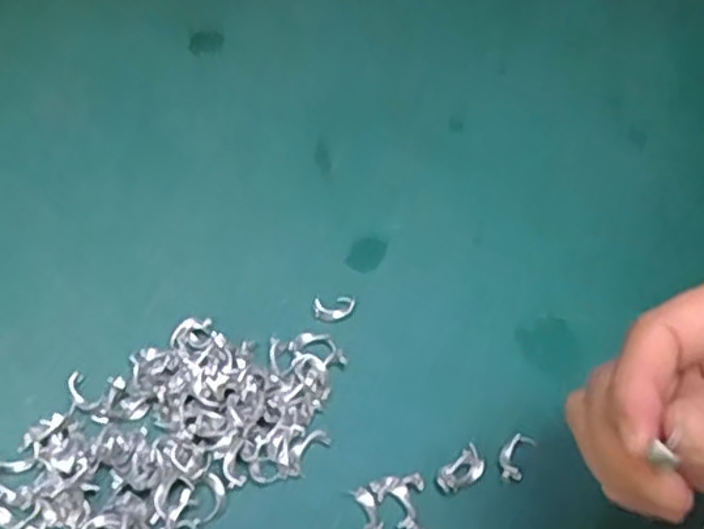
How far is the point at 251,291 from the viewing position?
1.204 feet

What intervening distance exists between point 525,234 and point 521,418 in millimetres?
103

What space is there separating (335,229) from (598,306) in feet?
0.426

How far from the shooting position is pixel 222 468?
0.314m

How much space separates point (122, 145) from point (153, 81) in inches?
1.93

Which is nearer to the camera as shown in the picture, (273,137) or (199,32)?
(273,137)

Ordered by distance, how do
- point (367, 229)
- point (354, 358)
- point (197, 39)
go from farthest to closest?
point (197, 39), point (367, 229), point (354, 358)

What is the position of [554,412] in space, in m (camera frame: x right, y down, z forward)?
(0.084, 0.061, 0.335)

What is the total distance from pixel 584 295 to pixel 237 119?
201 millimetres

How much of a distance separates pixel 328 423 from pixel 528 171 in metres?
0.178

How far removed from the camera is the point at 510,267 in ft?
1.271

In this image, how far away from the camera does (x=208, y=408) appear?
0.320m

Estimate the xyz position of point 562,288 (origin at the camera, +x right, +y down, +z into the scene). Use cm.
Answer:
(9.9, 1.1, 38.0)

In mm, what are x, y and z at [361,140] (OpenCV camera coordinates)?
(5, -66, 431)

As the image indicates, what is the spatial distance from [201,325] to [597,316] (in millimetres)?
179

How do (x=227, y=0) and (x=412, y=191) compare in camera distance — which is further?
(x=227, y=0)

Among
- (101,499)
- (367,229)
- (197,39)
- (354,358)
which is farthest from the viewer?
(197,39)

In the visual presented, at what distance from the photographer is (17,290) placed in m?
0.366

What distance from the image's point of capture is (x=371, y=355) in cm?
35.1

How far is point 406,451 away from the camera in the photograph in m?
0.326

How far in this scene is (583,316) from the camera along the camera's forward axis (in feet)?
1.221

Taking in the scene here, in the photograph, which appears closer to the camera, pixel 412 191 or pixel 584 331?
pixel 584 331

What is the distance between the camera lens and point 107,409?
0.327 metres
